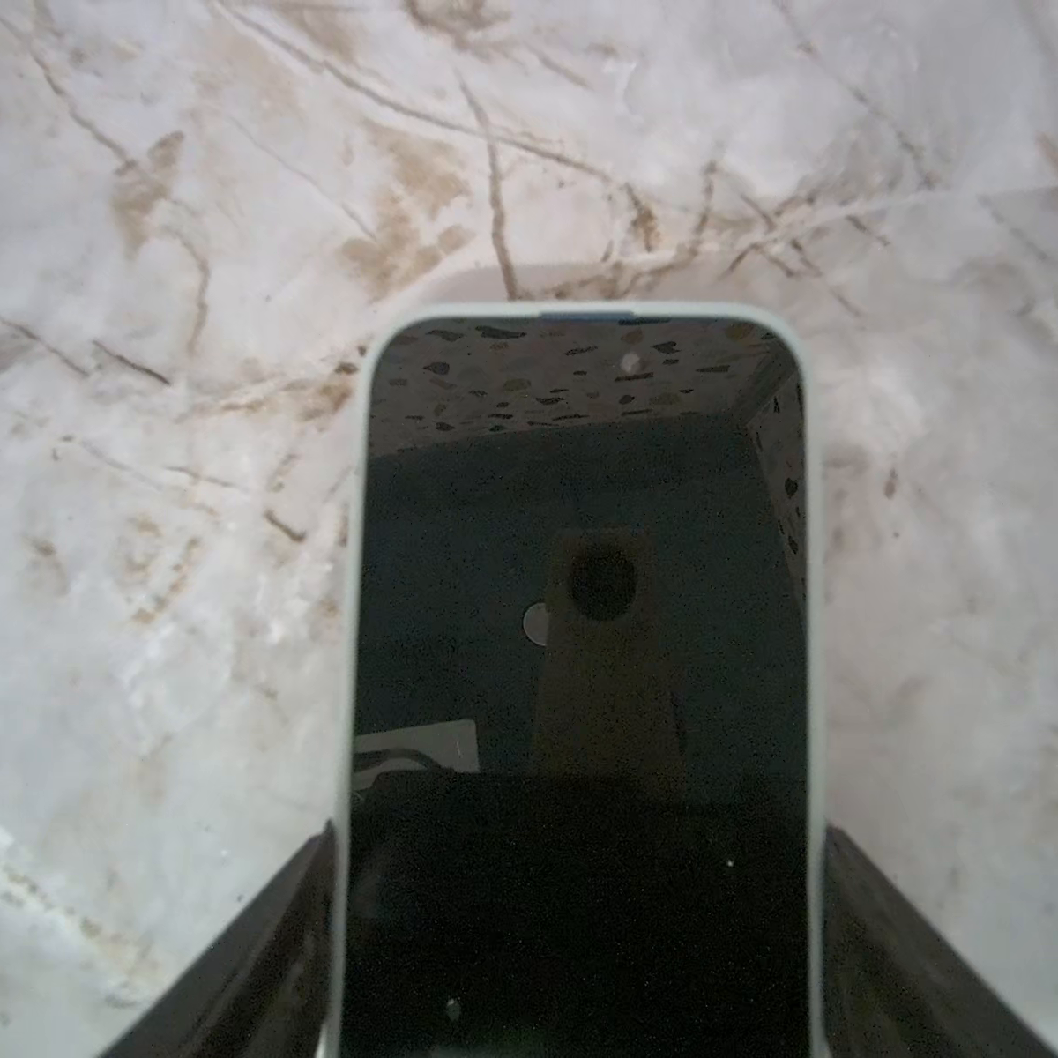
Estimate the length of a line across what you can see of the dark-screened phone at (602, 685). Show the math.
True size ~ 7.0 cm
Edge pixels: (356, 685), (807, 685)
Apparent size = 807 - 356 = 451 px
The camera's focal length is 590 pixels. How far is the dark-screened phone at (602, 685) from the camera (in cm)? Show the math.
Depth = focal length * true size / apparent size = 590 * 7.0 / 451 = 9.2 cm
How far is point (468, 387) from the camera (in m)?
0.099
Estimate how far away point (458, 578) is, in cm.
9.5
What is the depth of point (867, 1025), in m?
0.077
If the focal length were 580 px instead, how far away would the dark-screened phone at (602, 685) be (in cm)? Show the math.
Depth = focal length * true size / apparent size = 580 * 7.0 / 451 = 9.0 cm
